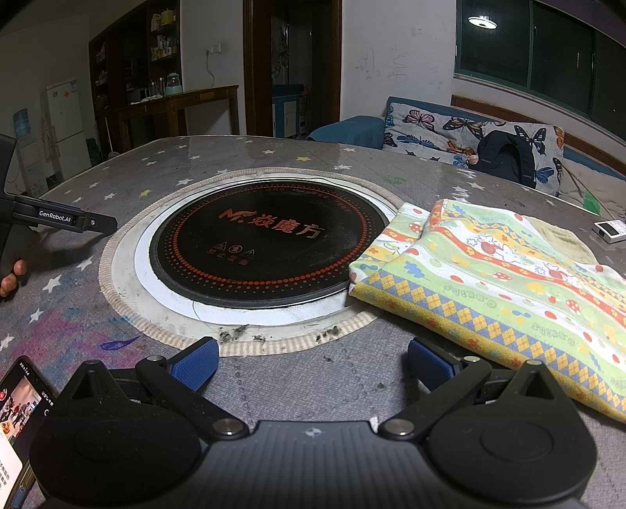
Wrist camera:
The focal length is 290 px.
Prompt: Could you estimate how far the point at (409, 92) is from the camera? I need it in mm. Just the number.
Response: 1495

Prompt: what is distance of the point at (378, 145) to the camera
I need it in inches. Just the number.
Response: 56.0

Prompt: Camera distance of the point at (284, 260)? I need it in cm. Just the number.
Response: 21.4

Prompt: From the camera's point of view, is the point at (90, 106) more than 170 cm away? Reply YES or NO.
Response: YES

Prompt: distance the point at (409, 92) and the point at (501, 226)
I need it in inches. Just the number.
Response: 68.6

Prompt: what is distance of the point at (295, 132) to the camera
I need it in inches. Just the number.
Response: 123.6

